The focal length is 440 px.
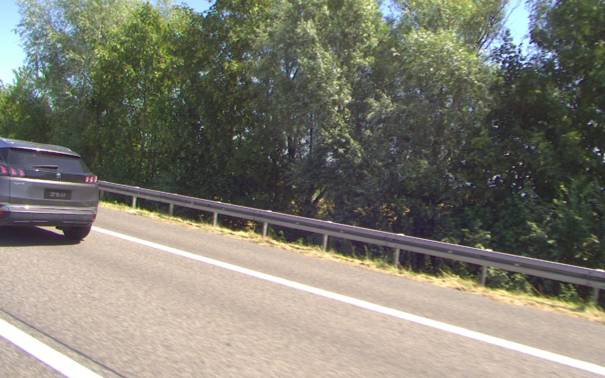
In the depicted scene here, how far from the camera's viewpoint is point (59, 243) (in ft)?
27.0

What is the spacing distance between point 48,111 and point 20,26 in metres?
4.62

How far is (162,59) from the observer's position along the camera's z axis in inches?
876

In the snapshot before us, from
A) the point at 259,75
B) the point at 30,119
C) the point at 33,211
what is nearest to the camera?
the point at 33,211

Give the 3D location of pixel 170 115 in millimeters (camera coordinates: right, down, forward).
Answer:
(-5661, -3051, 19916)

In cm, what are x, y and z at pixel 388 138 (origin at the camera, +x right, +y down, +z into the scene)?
(289, -163, 1460)

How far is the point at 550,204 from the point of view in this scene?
39.4 feet

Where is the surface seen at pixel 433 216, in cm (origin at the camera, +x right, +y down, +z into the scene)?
(369, 76, 1225)

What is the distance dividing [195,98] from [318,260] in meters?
10.8

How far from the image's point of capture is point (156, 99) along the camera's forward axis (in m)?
23.9

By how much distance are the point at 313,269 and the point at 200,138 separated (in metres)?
11.4

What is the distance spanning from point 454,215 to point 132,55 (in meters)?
15.0

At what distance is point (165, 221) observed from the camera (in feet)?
43.9

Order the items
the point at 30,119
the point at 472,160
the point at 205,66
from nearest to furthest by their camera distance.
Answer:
1. the point at 472,160
2. the point at 205,66
3. the point at 30,119

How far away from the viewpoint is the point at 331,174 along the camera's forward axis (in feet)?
49.1

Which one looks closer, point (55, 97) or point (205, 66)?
point (205, 66)

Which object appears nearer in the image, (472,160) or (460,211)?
(472,160)

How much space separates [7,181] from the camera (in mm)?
6794

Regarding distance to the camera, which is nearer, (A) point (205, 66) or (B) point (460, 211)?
(B) point (460, 211)

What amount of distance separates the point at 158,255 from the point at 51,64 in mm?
19465

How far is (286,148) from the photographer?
1765 centimetres

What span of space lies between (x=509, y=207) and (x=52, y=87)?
2484 cm

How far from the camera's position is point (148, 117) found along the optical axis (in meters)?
21.1
